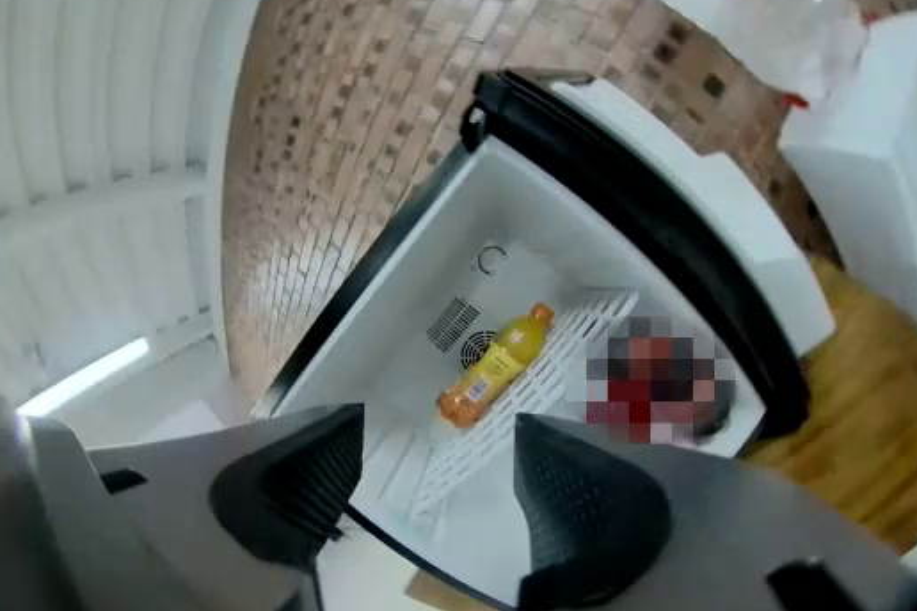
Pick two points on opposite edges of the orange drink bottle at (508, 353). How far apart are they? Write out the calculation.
Actual size ≈ 21.7 cm
Edge pixels: (450, 420), (549, 308)
Size in the image = √((549 − 450)² + (420 − 308)²) = 149 px
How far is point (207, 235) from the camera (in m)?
1.478
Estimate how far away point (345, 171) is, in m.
0.797
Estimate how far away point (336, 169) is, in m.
0.810
